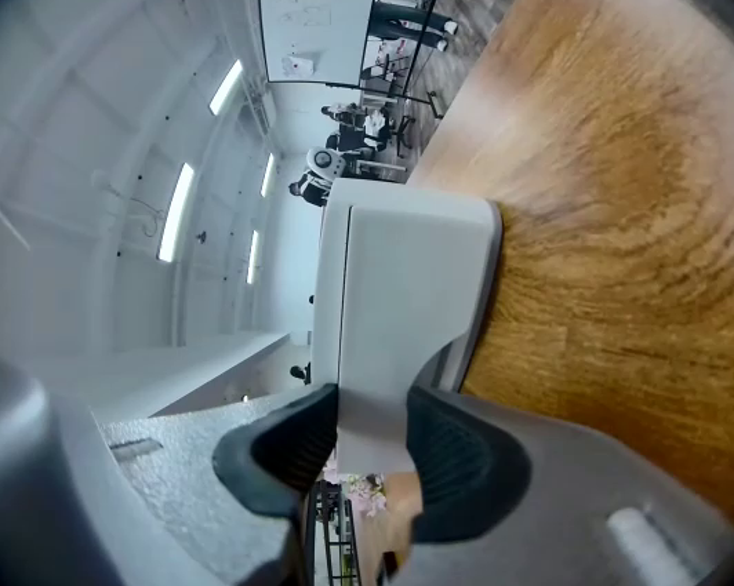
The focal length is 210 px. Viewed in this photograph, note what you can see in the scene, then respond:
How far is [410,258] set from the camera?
0.298 feet

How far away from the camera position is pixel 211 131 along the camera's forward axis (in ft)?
9.57

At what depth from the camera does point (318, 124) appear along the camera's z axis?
4429 mm

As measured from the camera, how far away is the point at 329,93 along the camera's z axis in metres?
3.48

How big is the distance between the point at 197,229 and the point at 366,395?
4582 millimetres

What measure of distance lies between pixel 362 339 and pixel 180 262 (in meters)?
4.18

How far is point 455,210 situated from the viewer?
8.9 centimetres

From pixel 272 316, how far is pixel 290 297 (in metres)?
0.70

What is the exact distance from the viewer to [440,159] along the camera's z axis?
15.4cm

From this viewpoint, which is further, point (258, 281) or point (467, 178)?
point (258, 281)

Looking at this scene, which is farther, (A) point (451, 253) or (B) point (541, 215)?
(A) point (451, 253)

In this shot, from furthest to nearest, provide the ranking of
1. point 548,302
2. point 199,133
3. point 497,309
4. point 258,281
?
point 258,281, point 199,133, point 497,309, point 548,302

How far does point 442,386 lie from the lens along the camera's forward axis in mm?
109

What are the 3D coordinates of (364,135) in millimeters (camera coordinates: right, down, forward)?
(-36, -2291, 2584)

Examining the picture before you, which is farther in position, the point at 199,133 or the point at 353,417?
the point at 199,133

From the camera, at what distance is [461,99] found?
0.367 ft

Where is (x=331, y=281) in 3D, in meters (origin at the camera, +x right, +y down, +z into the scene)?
(-0.016, -0.005, 0.093)

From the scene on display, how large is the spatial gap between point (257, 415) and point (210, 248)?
15.962 ft

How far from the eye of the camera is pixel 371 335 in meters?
0.10

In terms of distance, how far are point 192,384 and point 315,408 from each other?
2.69m

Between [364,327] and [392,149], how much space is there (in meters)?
3.92

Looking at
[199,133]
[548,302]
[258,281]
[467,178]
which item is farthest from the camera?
[258,281]

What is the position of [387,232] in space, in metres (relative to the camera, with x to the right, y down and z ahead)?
(0.009, -0.026, 0.088)
